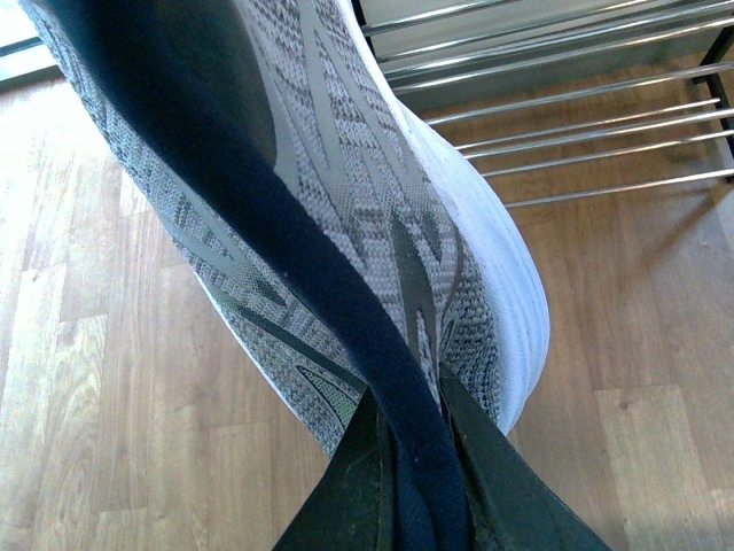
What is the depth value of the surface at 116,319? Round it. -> The distance between the lens and the surface at 116,319 is 30 inches.
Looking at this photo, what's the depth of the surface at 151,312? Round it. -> The camera is separated from the surface at 151,312 by 29 inches.
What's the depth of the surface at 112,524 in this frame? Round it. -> The distance between the lens and the surface at 112,524 is 25 inches.
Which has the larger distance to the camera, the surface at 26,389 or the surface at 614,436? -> Of the surface at 26,389 and the surface at 614,436, the one farther from the camera is the surface at 26,389.
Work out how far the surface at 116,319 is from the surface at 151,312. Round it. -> Straight-line distance, the surface at 116,319 to the surface at 151,312: 3 inches.
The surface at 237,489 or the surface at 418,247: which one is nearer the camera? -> Depth-wise, of the surface at 237,489 and the surface at 418,247, the nearer is the surface at 418,247.
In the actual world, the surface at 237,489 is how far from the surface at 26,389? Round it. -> The distance of the surface at 237,489 from the surface at 26,389 is about 17 inches.
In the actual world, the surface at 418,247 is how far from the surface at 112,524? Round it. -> The straight-line distance between the surface at 418,247 and the surface at 112,524 is 29 inches.
